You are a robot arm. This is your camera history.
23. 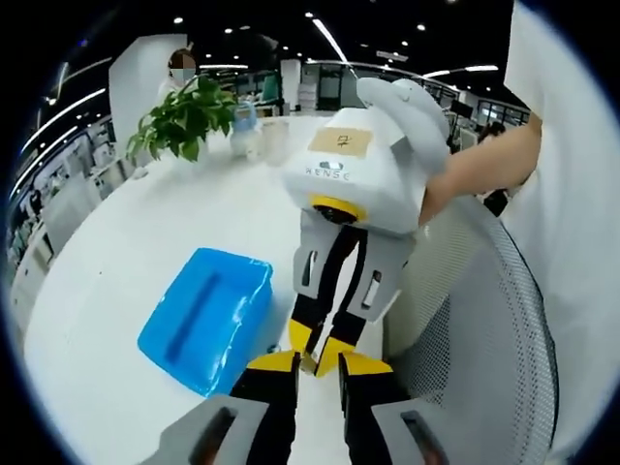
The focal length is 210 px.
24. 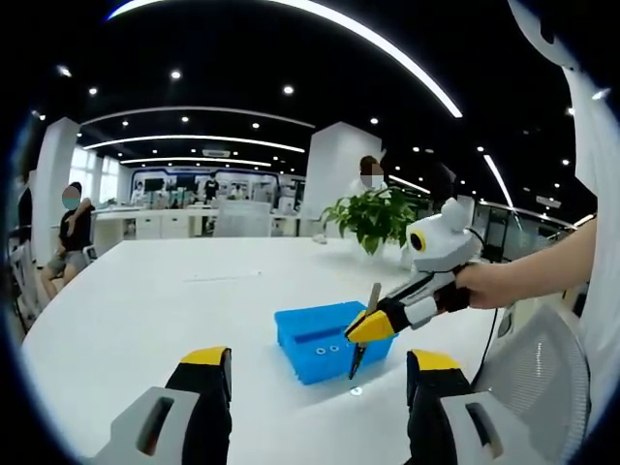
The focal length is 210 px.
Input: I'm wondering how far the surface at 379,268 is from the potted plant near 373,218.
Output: Straight-line distance, the potted plant near 373,218 to the surface at 379,268: 21.9 centimetres.
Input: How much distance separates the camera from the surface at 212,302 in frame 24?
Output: The distance between the lens and the surface at 212,302 in frame 24 is 39.5 centimetres.
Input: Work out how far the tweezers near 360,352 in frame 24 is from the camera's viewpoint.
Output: The depth at the tweezers near 360,352 in frame 24 is 21.3 centimetres.
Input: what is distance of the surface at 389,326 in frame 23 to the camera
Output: Looking through the camera, the surface at 389,326 in frame 23 is about 27.6 centimetres away.
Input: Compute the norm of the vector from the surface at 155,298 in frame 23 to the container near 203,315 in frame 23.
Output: The vector from the surface at 155,298 in frame 23 to the container near 203,315 in frame 23 has a length of 11.0 centimetres.
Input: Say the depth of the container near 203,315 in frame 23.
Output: In camera coordinates, the container near 203,315 in frame 23 has a depth of 23.3 centimetres.
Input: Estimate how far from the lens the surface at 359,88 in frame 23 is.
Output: The surface at 359,88 in frame 23 sits 7.3 centimetres from the camera.
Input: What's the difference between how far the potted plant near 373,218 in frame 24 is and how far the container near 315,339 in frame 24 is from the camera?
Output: Along the depth axis, the potted plant near 373,218 in frame 24 lies beyond the container near 315,339 in frame 24 by 38.3 centimetres.
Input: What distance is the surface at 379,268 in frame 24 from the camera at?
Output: Seen from the camera, the surface at 379,268 in frame 24 lies at a depth of 81.0 centimetres.
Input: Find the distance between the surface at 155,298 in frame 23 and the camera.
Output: The distance from the camera to the surface at 155,298 in frame 23 comes out to 24.3 centimetres.
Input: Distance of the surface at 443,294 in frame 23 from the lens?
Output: Looking through the camera, the surface at 443,294 in frame 23 is about 23.3 centimetres away.
